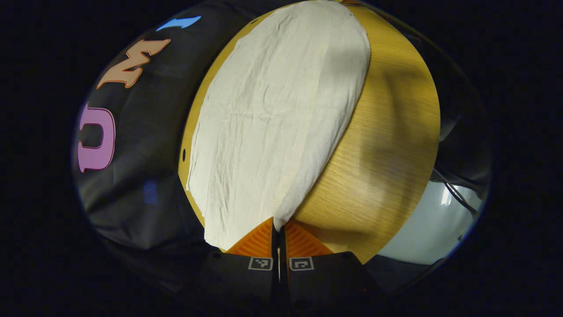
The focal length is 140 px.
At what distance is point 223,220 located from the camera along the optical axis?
211 mm

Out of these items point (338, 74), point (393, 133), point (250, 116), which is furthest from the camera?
point (250, 116)

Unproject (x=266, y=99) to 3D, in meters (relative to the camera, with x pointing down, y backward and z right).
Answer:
(-0.088, -0.162, -0.018)

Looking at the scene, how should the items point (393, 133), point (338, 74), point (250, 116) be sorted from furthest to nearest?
1. point (250, 116)
2. point (338, 74)
3. point (393, 133)

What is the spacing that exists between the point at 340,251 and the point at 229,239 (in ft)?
0.61

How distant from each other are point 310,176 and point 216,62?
658mm

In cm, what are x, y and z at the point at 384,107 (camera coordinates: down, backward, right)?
(-4.8, -8.2, 8.1)

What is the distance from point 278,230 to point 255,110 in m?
0.16

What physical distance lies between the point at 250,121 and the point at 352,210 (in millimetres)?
165

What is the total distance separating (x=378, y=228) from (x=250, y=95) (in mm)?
234

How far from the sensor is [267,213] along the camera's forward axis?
14.9 centimetres

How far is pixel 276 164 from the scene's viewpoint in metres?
0.14

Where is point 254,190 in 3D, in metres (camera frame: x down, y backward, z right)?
(0.040, -0.165, -0.031)

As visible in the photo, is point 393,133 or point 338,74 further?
point 338,74

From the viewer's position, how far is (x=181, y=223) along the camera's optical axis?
21.75 inches

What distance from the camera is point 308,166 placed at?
12.0 centimetres

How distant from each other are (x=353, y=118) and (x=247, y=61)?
25.0 cm

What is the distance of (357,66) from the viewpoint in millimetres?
86

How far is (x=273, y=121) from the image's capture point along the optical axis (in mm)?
151

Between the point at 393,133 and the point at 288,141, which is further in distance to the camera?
the point at 288,141

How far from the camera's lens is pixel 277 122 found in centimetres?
14.8

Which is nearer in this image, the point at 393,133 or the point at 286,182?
the point at 393,133

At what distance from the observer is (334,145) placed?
109mm
